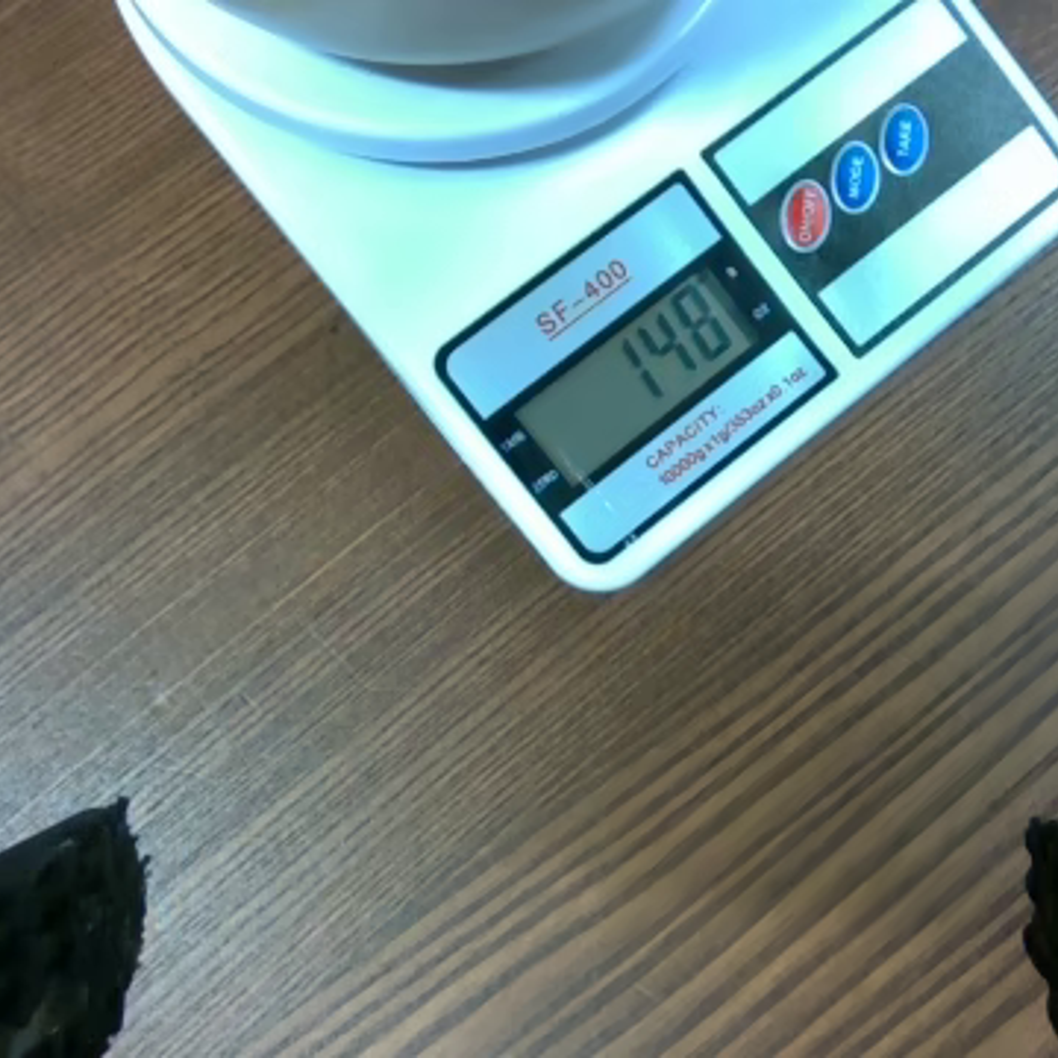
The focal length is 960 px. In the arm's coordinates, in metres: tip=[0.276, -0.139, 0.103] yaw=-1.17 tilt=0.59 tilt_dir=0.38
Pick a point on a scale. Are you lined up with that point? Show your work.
Scale: pixel (642, 230)
Going straight down, the gripper lands at: (597, 753)
Error right in the image ≈ 0.007 m
Error up in the image ≈ 0.110 m
Image right, in the arm's axes = (cos(yaw), sin(yaw)) = (cos(-1.17), sin(-1.17)) = (0.390, -0.921)
Image up, in the arm's axes = (-sin(yaw), cos(yaw)) = (0.921, 0.390)
Move = error right × image right + error up × image up = 0.007 × (0.390, -0.921) + 0.110 × (0.921, 0.390) = (0.104, 0.036) m
Target = tip + move = (0.276, -0.139) + (0.104, 0.036) = (0.380, -0.103) m
Length of the move = √(0.104² + 0.036²) = 0.110 m
Lined up (within 0.02 m)? 0.110 ≥ 0.02, so no
